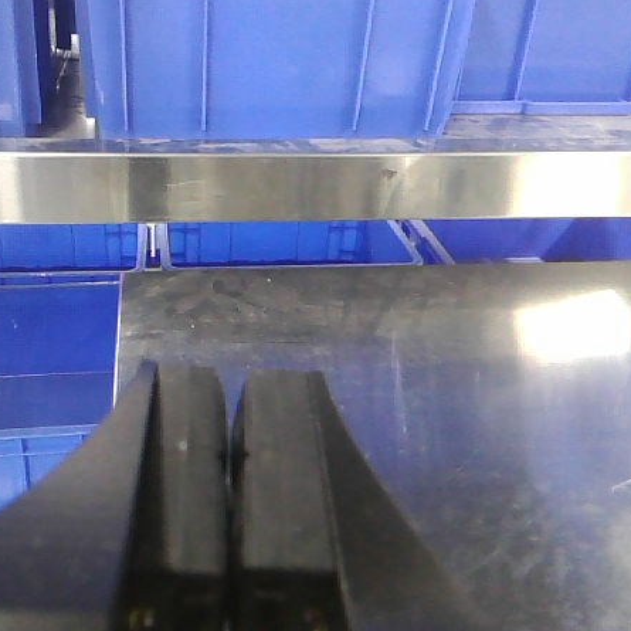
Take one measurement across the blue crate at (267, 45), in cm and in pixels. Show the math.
Physical size ≈ 31.4 cm
Edge pixels: (91, 45), (465, 45)
Size in pixels = 465 − 91 = 374 px
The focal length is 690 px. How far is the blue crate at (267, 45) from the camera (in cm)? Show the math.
Depth = focal length × physical size ÷ size in pixels = 690 × 31.4 ÷ 374 = 57.9 cm
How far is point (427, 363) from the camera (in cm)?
49.0
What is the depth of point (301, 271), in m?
0.60
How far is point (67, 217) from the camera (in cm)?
56.3
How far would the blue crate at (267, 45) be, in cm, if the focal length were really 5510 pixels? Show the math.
Depth = focal length × physical size ÷ size in pixels = 5510 × 31.4 ÷ 374 = 462.6 cm
